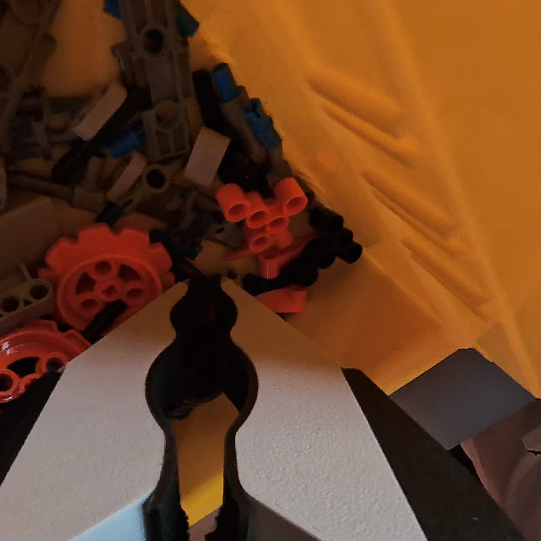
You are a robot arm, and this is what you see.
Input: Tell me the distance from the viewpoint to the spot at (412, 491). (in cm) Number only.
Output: 7.1
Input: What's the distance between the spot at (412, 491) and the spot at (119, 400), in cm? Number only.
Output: 5.2
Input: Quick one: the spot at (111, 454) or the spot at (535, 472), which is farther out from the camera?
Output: spot at (535, 472)
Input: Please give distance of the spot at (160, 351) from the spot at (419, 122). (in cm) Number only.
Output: 6.4
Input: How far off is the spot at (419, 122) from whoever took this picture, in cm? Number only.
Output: 6.4
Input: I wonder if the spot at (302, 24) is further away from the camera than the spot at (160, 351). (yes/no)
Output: no
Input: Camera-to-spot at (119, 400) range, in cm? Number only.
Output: 8.3
